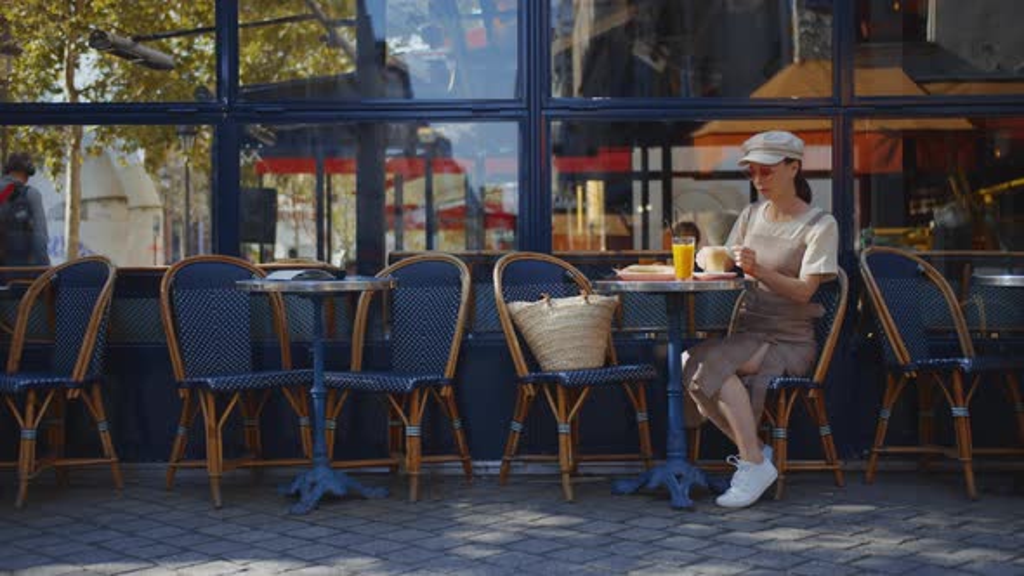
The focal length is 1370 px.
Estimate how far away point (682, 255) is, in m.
5.36
